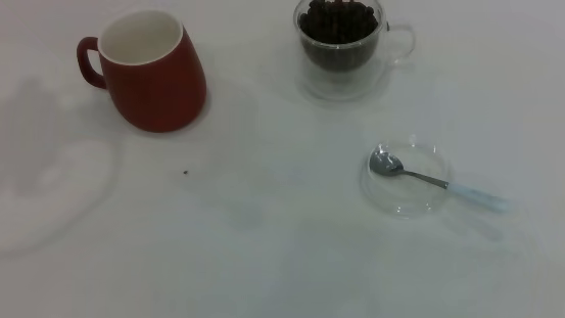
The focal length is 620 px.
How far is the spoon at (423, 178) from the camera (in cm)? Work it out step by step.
Real size ≈ 13.3 cm
Opposite edges: (370, 156), (503, 212)
Size in pixels = √((503 - 370)² + (212 - 156)²) = 144 px
Depth = focal length × real size / size in pixels = 620 × 13.3 / 144 = 57.3 cm
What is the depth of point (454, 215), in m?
0.56
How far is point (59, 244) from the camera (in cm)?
55.9
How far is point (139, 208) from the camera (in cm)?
57.5
